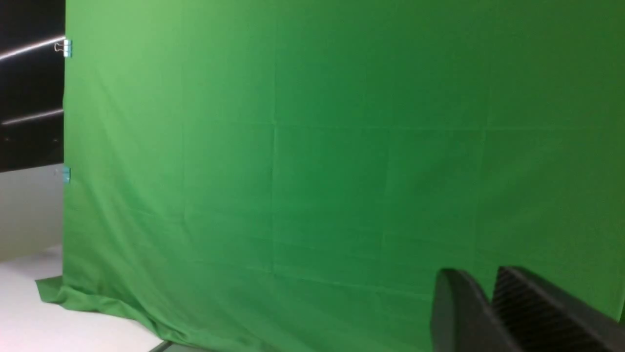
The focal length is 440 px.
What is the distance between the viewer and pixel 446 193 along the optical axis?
638 mm

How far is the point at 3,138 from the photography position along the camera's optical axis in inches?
42.73

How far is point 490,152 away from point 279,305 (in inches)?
16.77

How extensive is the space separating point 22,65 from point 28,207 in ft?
1.21

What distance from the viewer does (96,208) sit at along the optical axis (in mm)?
914

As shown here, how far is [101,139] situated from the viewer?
35.17 inches

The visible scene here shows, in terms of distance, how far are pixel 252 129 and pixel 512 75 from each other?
1.332 ft

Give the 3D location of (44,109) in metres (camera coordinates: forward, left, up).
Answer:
(1.021, 0.635, 0.172)

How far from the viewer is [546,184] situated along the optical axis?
587 mm

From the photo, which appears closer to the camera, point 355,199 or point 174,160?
point 355,199

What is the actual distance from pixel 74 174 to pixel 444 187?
75.8cm

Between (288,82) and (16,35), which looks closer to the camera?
(288,82)

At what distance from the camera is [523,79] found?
23.01 inches

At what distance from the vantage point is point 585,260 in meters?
0.58

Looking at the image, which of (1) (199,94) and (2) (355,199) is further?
(1) (199,94)

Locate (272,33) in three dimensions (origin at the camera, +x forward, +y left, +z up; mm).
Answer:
(713, 78, 242)

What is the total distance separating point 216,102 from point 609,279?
64.5cm

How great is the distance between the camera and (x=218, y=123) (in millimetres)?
774

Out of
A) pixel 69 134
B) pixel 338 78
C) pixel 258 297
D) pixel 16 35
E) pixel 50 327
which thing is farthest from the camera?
pixel 16 35

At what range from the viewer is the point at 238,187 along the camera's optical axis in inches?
30.41

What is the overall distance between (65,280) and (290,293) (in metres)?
0.55

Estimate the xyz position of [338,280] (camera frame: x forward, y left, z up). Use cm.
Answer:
(71.9, -2.7, -15.6)

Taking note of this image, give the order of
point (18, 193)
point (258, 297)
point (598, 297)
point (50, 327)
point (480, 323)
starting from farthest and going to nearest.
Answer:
point (18, 193)
point (50, 327)
point (258, 297)
point (598, 297)
point (480, 323)
